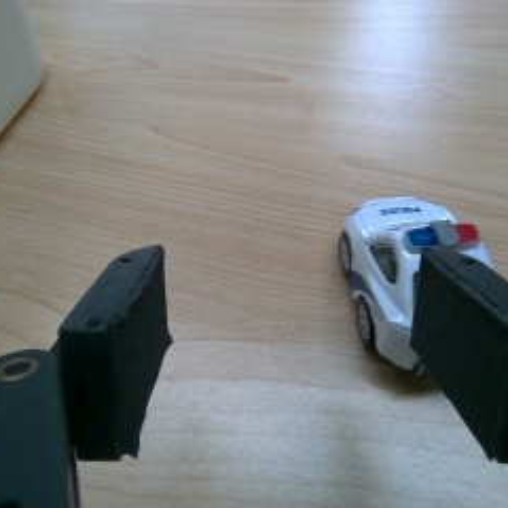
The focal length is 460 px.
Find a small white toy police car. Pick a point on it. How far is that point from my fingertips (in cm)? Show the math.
Where the fingertips would meet: at (287, 280), depth ≈ 11.2 cm
Small white toy police car: at (375, 238), depth ≈ 14.5 cm
Ahead = object depth - fingertip depth = 14.5 - 11.2 = 3.3 cm
Right of the fingertips ≈ 3.0 cm
Down from the fingertips ≈ -1.1 cm
Distance = sqrt(ahead^2 + right^2 + down^2) = sqrt(3.3^2 + 3.0^2 + (-1.1)^2) = 4.6 cm
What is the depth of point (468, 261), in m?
0.091
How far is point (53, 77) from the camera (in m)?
0.245
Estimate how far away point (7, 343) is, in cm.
15.5
